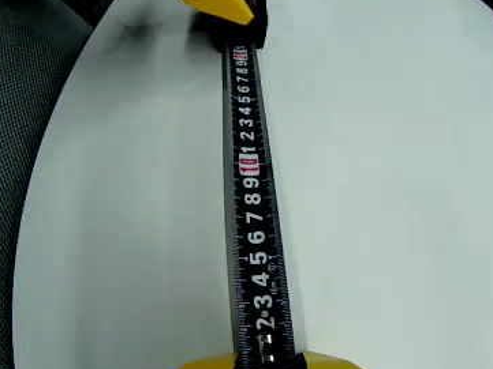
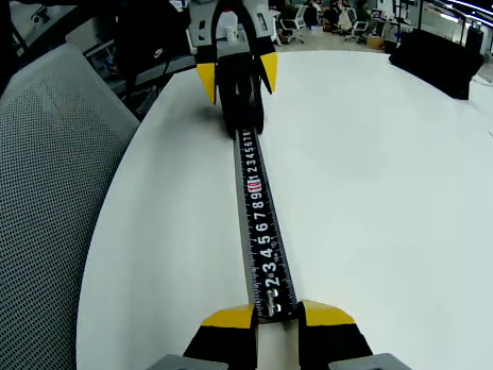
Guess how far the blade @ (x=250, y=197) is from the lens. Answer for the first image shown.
13.9 centimeters, roughly.

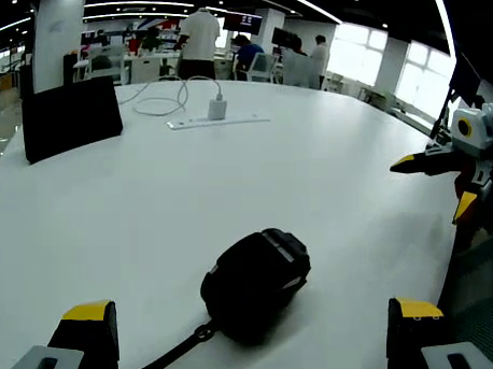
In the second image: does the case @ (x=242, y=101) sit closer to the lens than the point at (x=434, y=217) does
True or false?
False.

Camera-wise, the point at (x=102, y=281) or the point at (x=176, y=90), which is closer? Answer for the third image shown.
the point at (x=102, y=281)

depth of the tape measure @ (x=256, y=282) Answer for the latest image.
It's about 13.8 centimeters away.

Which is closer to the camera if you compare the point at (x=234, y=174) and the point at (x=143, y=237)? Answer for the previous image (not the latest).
The point at (x=143, y=237) is closest.

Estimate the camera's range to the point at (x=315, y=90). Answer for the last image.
The depth is 154.4 centimeters.

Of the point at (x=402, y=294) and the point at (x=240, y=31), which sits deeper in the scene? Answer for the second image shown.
The point at (x=240, y=31), by depth.

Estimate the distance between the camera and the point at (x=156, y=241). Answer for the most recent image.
The depth is 23.9 centimeters.

